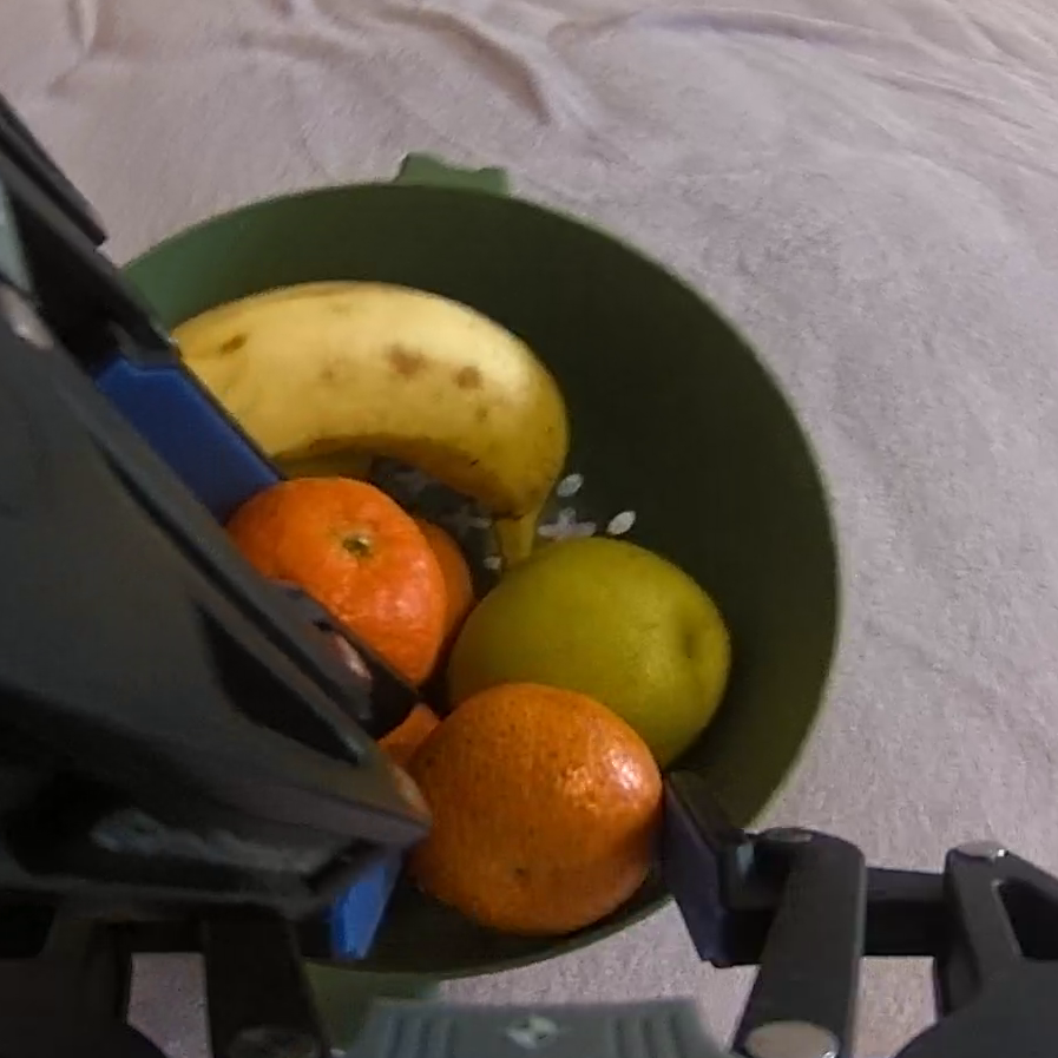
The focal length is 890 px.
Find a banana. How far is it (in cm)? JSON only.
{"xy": [333, 367], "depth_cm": 17.3}
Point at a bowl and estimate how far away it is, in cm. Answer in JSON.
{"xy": [687, 437], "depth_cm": 23.2}
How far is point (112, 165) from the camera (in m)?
0.303
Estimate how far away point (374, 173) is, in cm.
32.3
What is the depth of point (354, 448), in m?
0.191
